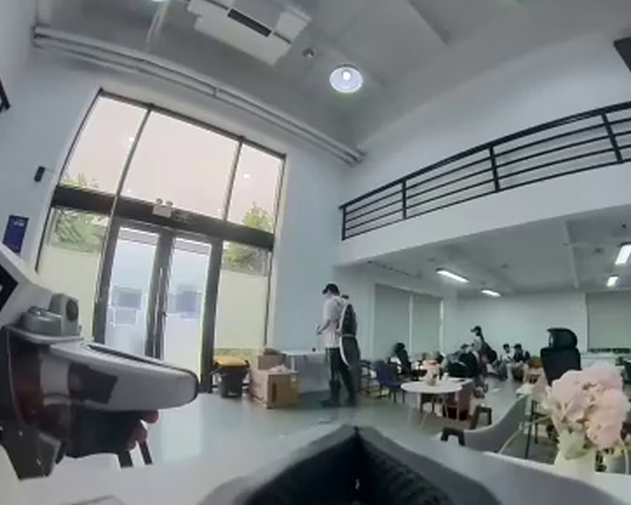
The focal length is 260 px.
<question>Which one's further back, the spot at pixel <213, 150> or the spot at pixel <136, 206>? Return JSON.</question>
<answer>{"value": "spot at pixel <213, 150>"}</answer>
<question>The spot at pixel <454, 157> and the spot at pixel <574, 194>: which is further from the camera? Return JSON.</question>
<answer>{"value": "spot at pixel <454, 157>"}</answer>
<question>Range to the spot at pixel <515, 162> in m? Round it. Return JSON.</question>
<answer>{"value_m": 2.8}</answer>
